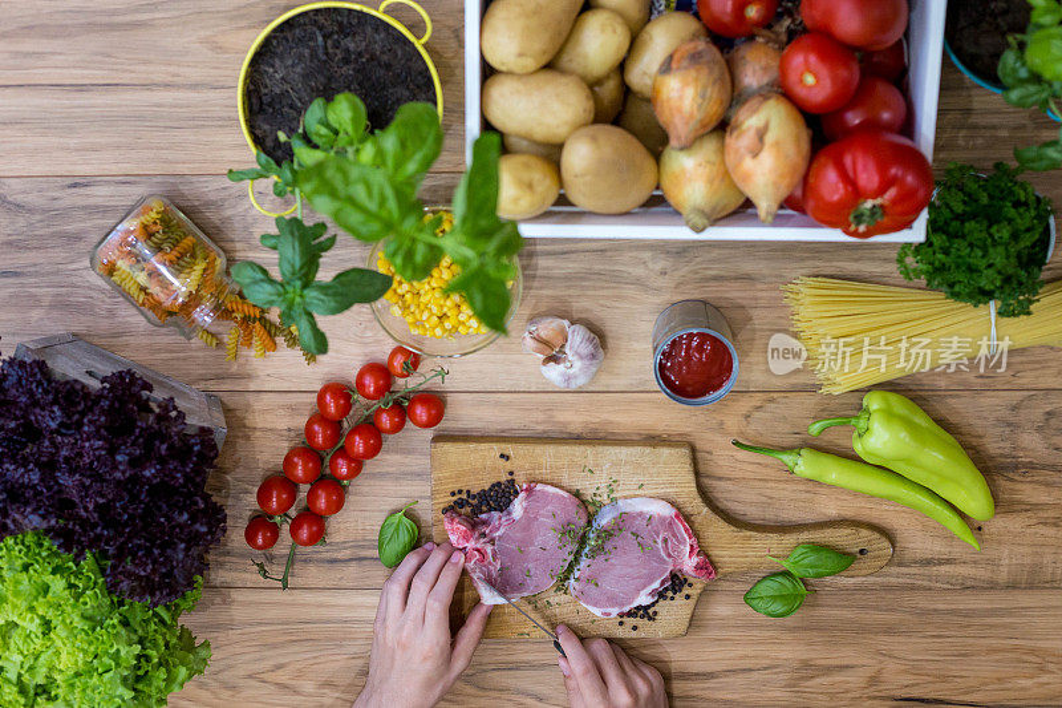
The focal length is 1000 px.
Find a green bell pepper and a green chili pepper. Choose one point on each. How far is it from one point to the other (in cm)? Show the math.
Green bell pepper: pixel (916, 450), depth ~ 78.3 cm
Green chili pepper: pixel (868, 485), depth ~ 80.8 cm
Offset across the image ~ 4.2 cm
Depth offset = 80.8 - 78.3 = 2.5 cm
Straight-line distance = sqrt(offset across the image**2 + depth offset**2) = sqrt(4.2**2 + 2.5**2) = 4.9 cm
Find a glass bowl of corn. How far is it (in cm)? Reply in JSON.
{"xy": [433, 311], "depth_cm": 75.2}
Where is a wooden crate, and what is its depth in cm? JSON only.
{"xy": [105, 361], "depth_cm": 80.0}
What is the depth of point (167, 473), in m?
0.72
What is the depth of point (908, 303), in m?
0.78
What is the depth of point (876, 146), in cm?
62.2
